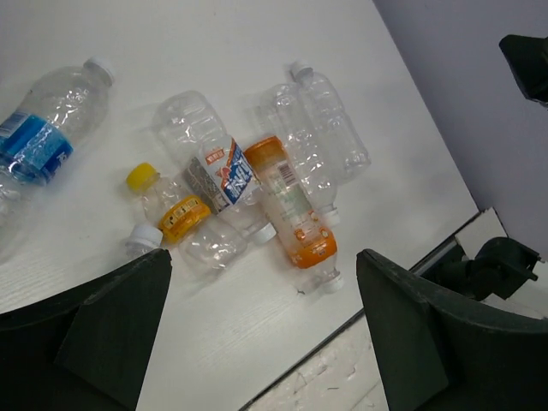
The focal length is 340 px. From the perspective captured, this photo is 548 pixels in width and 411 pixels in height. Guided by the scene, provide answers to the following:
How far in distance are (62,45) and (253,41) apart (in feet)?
0.898

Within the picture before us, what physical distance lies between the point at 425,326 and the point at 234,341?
0.345 m

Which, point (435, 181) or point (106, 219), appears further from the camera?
point (435, 181)

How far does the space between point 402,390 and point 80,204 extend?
351 mm

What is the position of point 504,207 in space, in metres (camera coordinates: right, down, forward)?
(0.525, -0.006, 0.762)

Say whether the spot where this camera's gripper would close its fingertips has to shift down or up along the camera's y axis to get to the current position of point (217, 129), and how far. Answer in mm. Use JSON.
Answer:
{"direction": "up", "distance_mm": 108}

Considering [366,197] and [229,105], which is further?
[366,197]

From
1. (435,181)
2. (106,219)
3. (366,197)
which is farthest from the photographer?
(435,181)

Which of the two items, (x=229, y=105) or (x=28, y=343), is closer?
(x=28, y=343)

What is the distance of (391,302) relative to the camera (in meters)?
0.102

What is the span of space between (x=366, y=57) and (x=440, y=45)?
0.668ft

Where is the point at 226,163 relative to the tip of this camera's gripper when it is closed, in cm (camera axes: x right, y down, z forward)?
(-5.0, -6.9, 22.5)

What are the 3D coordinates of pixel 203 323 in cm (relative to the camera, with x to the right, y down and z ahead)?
(-8.2, 12.7, 37.7)

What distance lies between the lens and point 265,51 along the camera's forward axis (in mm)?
543

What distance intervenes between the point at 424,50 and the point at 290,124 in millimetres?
531

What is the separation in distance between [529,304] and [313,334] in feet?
1.053

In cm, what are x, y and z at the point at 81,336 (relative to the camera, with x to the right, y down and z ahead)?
(-4.8, 3.1, 8.1)

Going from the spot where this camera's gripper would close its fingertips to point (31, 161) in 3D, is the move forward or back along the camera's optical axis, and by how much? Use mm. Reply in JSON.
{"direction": "forward", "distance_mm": 133}

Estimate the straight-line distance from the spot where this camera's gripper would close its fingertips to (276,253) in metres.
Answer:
0.304

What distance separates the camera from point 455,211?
70.6 cm

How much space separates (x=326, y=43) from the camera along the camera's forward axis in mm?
632

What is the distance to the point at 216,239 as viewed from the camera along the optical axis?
0.373m

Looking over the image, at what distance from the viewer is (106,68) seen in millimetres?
351

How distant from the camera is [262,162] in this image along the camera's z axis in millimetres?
410

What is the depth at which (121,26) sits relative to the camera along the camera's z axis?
0.422 metres

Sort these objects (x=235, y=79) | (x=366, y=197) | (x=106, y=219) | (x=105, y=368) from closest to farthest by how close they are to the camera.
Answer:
(x=105, y=368)
(x=106, y=219)
(x=235, y=79)
(x=366, y=197)

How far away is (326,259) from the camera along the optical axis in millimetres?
438
